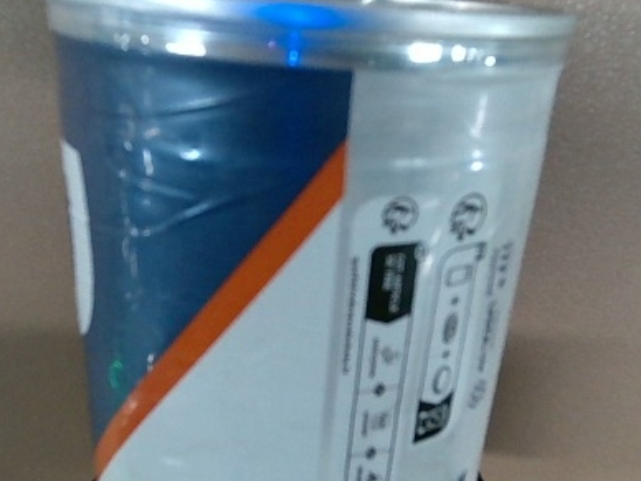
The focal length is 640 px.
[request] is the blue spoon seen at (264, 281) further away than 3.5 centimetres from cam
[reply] No blue spoon in view.
